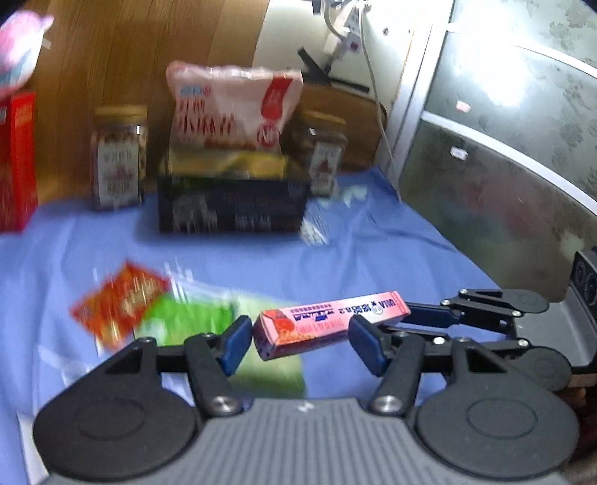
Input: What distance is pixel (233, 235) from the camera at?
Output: 35.9 centimetres
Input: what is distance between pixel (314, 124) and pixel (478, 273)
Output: 40.9 centimetres
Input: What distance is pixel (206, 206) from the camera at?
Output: 32.8 centimetres
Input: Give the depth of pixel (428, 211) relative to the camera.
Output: 64.6 centimetres
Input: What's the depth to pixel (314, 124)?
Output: 46.8 centimetres
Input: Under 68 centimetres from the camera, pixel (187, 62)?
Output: yes
